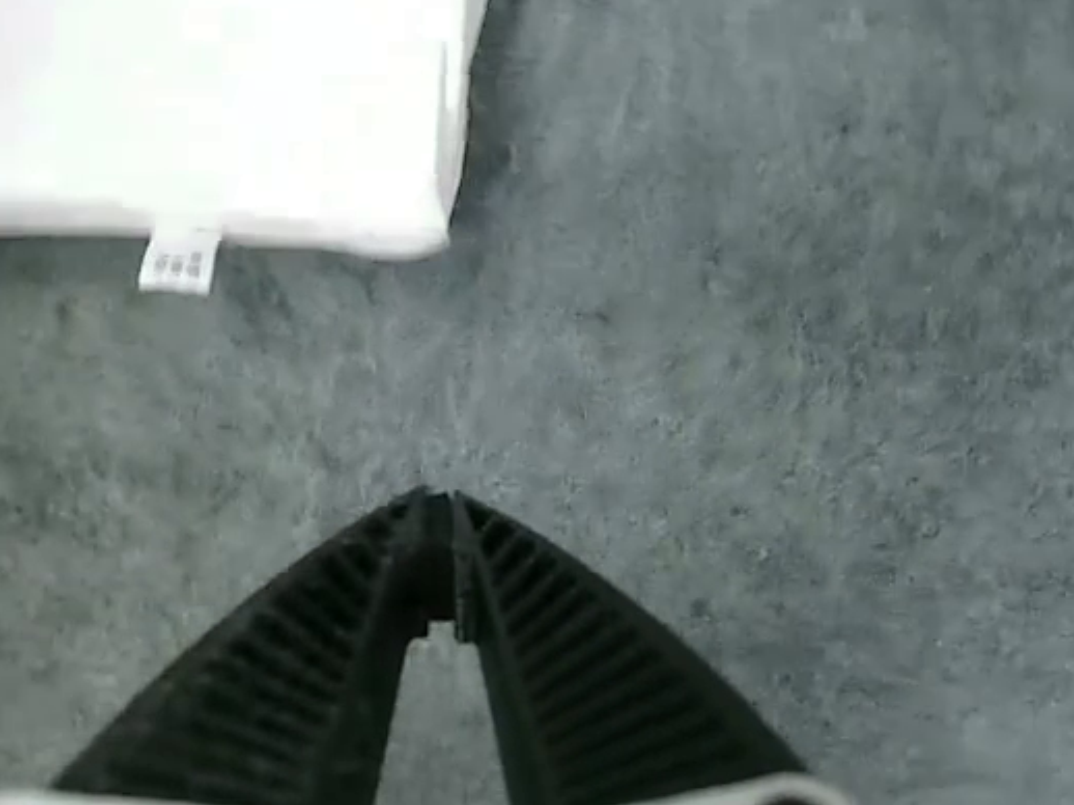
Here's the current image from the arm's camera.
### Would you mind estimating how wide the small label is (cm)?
1.6 cm.

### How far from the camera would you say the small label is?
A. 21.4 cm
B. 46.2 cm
A

